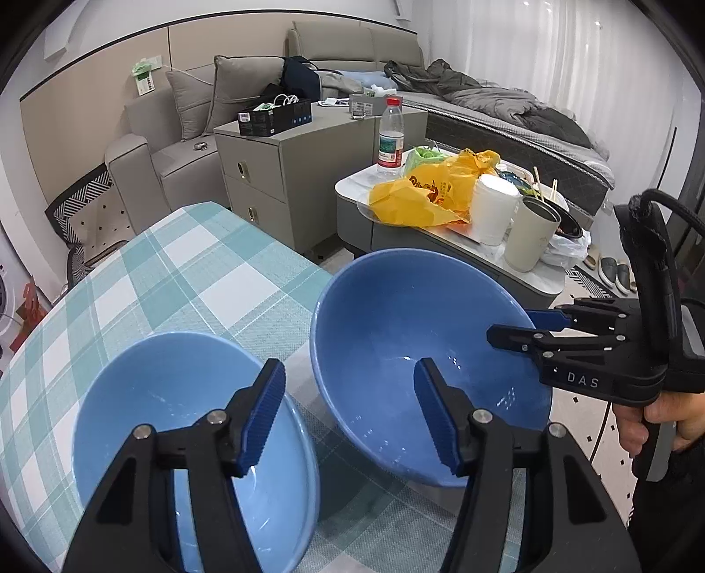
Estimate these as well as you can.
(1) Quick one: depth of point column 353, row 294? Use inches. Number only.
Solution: 7.8
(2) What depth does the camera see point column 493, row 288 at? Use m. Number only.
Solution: 0.196
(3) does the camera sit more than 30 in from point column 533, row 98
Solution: Yes.
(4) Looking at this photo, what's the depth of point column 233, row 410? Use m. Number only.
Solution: 0.075
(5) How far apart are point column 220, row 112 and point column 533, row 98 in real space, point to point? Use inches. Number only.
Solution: 78.0
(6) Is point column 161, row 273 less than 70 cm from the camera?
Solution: Yes.
